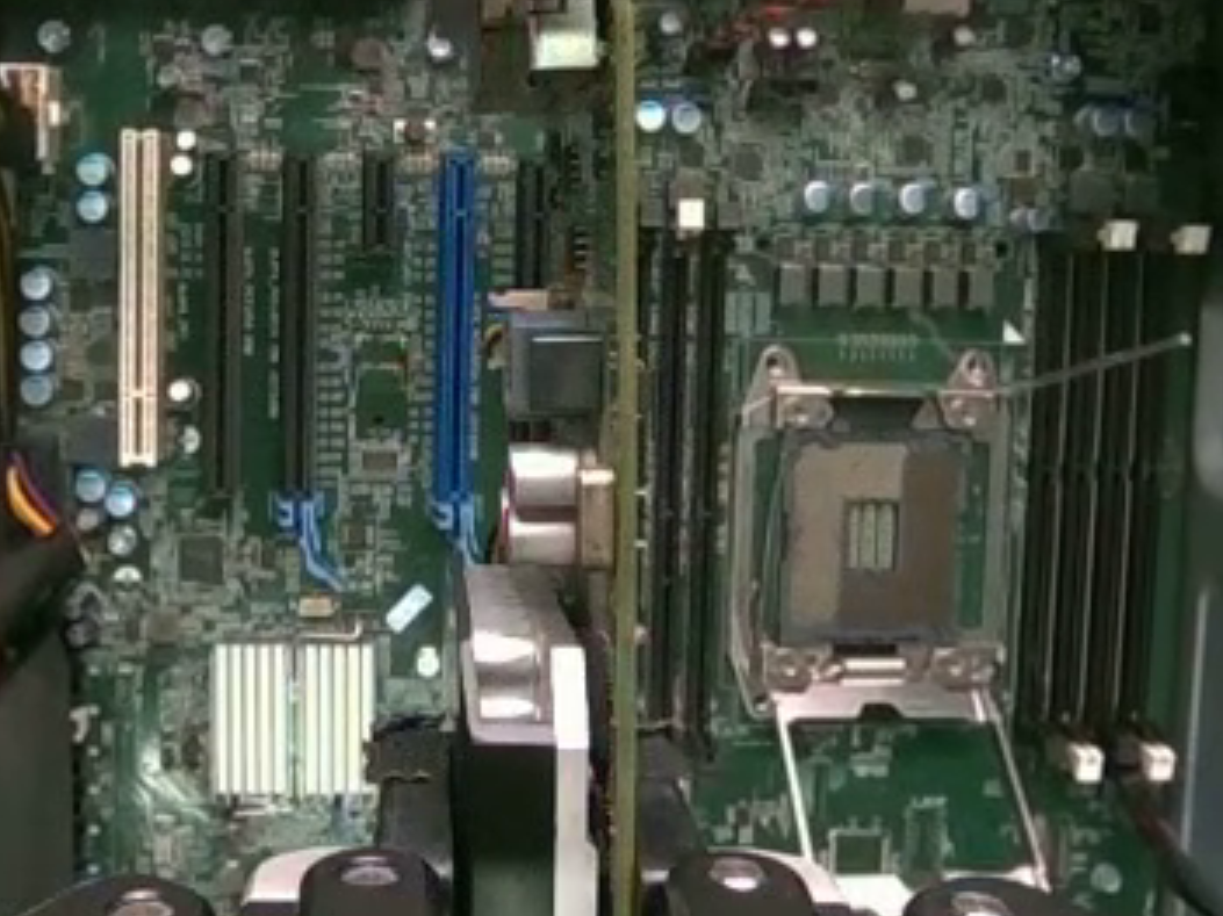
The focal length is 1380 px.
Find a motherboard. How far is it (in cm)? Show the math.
Position in the image: (318, 262)
Opposite edges: (24, 400), (1180, 427)
Size in the image = √((1180 − 24)² + (427 − 400)²) = 1156 px
Real size ≈ 31.6 cm
Depth = focal length × real size ÷ size in the image = 1380 × 31.6 ÷ 1156 = 37.7 cm
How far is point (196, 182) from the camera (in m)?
0.359
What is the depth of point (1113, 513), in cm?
38.0
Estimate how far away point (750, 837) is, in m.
0.379
